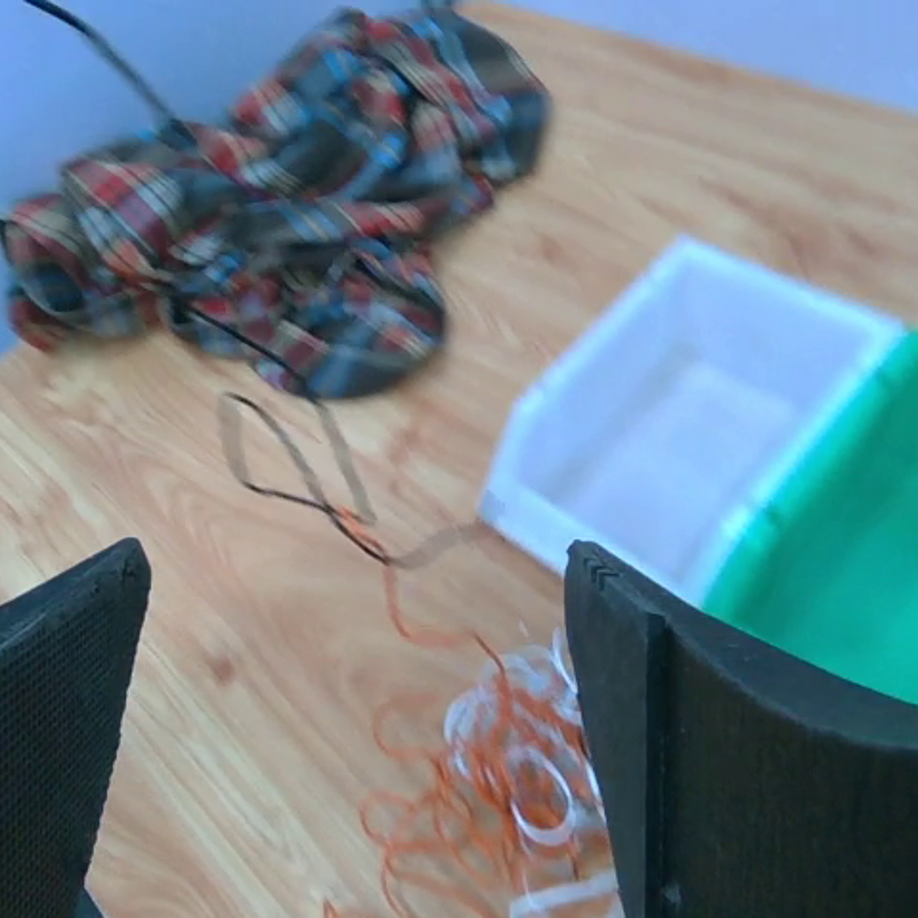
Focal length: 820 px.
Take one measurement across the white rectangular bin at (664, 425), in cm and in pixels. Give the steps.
Physical size ≈ 11.9 cm
Edges: (580, 338), (776, 485)
Apparent size = √((776 − 580)² + (485 − 338)²) = 245 px
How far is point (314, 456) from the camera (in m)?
0.513
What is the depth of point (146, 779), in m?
0.419
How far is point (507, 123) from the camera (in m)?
0.616
